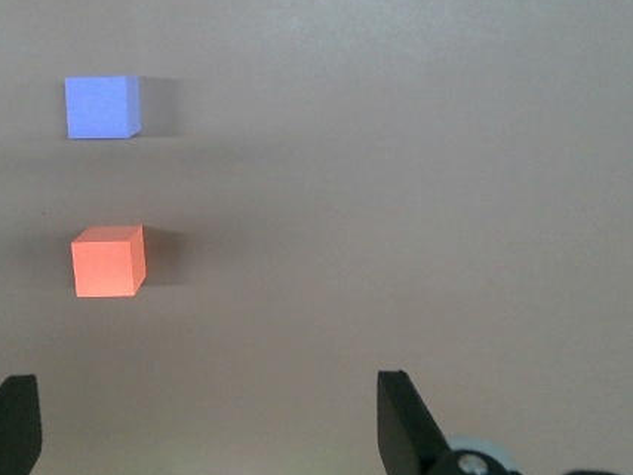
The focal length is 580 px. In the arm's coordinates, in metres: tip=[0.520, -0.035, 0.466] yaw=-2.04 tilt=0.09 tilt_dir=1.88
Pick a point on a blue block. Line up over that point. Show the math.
Blue block: at (103, 104)
Going straight down, the gripper lands at: (260, 149)
Error right in the image ≈ -0.152 m
Error up in the image ≈ 0.055 m
Image right, in the arm's axes = (cos(yaw), sin(yaw)) = (cos(-2.04), sin(-2.04)) = (-0.452, -0.892)
Image up, in the arm's axes = (-sin(yaw), cos(yaw)) = (0.892, -0.452)
Move = error right × image right + error up × image up = -0.152 × (-0.452, -0.892) + 0.055 × (0.892, -0.452) = (0.118, 0.111) m
New position = tip + move = (0.520, -0.035) + (0.118, 0.111) = (0.638, 0.076) m
Length of the move = √(0.118² + 0.111²) = 0.162 m
Already lined up (within 0.02 m)? 0.162 ≥ 0.02, so no
